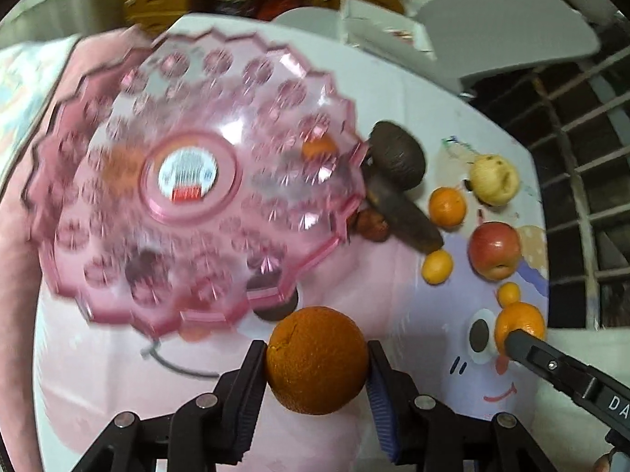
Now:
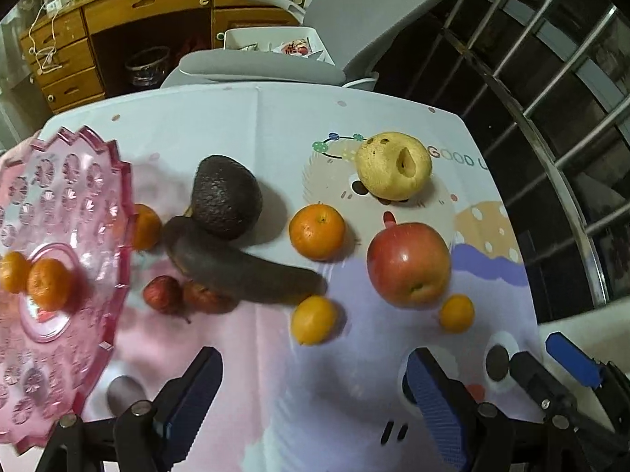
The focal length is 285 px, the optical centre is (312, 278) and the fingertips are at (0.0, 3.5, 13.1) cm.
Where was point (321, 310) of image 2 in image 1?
[446, 263]
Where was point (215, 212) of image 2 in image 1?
[402, 168]
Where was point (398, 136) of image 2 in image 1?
[506, 162]
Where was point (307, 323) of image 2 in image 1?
[437, 269]
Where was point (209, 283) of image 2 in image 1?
[394, 217]
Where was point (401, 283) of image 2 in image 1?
[492, 261]
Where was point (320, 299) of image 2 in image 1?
[445, 255]
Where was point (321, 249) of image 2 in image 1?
[451, 221]
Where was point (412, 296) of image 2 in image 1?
[491, 272]
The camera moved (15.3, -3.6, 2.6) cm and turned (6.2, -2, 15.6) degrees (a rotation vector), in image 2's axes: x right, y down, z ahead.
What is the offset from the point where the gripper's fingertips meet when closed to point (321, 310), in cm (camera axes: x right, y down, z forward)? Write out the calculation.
Match in image 1: (446, 263)
Lens distortion: too large to triangulate
Depth ≈ 19.6 cm
Right of the camera = (x - centre x) · depth / focal length = (321 - 312) · 19.6 / 285 = 0.6 cm
Down from the camera = (y - centre y) · depth / focal length = (310 - 278) · 19.6 / 285 = 2.2 cm
Offset = (right, down, depth) - fingertips = (0.6, 2.2, 19.6) - (0.0, 3.5, 13.1) = (0.6, -1.3, 6.5) cm
Between the fingers? no
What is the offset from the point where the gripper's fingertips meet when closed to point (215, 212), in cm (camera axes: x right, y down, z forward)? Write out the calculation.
Match in image 1: (402, 168)
Lens distortion: too large to triangulate
Depth ≈ 18.7 cm
Right of the camera ≈ -6.8 cm
Down from the camera ≈ -4.6 cm
Offset = (right, down, depth) - fingertips = (-6.8, -4.6, 18.7) - (0.0, 3.5, 13.1) = (-6.8, -8.1, 5.6) cm
Between the fingers? no
